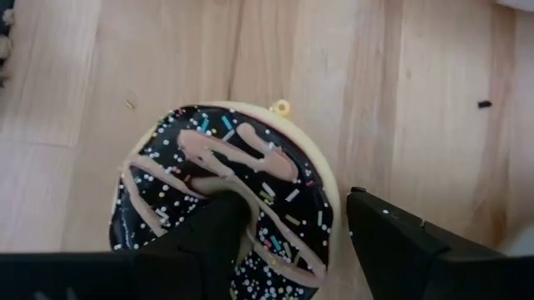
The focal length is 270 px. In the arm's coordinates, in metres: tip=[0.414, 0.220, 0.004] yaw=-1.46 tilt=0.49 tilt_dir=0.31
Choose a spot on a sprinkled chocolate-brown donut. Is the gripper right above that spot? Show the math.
Sprinkled chocolate-brown donut: at (260, 185)
Going straight down, the gripper lands at: (294, 197)
Error right in the picture ≈ -0.011 m
Error up in the picture ≈ 0.004 m
Picture right, in the arm's axes = (cos(yaw), sin(yaw)) = (cos(-1.46), sin(-1.46)) = (0.111, -0.994)
Picture up, in the arm's axes = (-sin(yaw), cos(yaw)) = (0.994, 0.111)
Move = error right × picture right + error up × picture up = -0.011 × (0.111, -0.994) + 0.004 × (0.994, 0.111) = (0.003, 0.011) m
Goal = tip + move = (0.414, 0.220) + (0.003, 0.011) = (0.417, 0.231) m
Length of the move = √(0.003² + 0.011²) = 0.011 m
Lined up (within 0.02 m)? 0.011 < 0.02, so yes
